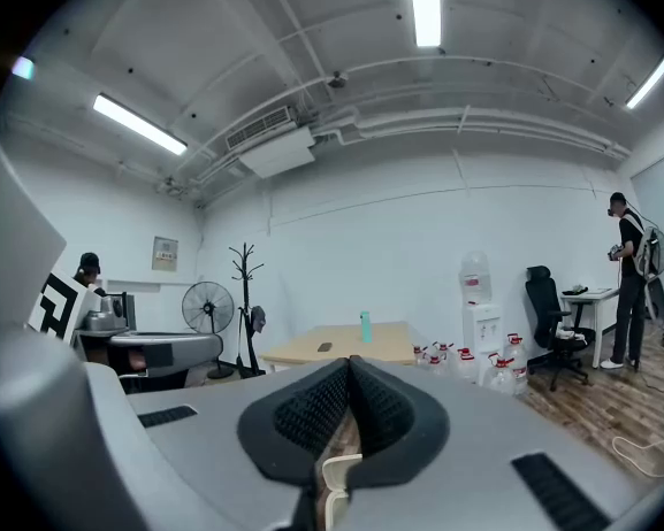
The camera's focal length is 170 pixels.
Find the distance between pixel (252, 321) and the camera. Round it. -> Roughly 201 centimeters
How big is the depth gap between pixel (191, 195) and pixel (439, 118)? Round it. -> Roughly 175 centimeters
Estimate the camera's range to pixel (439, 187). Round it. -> Roughly 204 centimeters
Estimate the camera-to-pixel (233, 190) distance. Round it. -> Roughly 345 centimeters
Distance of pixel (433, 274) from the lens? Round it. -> Roughly 193 centimeters
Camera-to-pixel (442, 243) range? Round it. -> Roughly 194 centimeters
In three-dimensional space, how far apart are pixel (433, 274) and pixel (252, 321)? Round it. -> Roughly 228 centimeters
